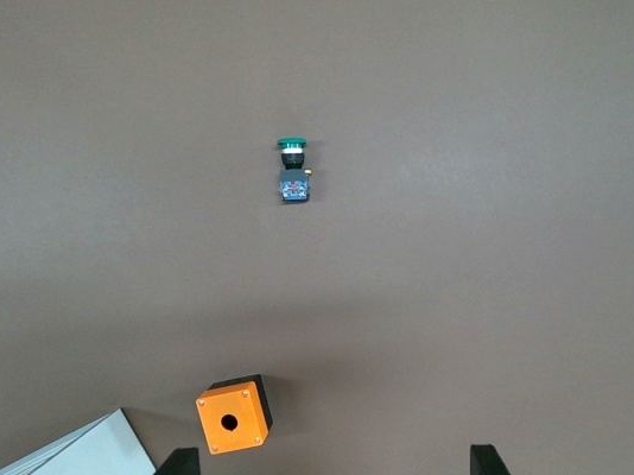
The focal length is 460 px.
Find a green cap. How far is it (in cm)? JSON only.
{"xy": [287, 143], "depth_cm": 57.9}
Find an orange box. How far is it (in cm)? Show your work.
Location: (233, 409)
Endpoints: (226, 381), (243, 448)
Size in pixels = sqrt((243 - 226)^2 + (448 - 381)^2) = 69 px
Physical size: about 9.1 cm
Depth = focal length * physical size / size in pixels = 460 * 9.1 / 69 = 60.7 cm
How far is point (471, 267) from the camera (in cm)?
61.9
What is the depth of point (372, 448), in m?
0.66
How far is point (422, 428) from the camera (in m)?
0.65
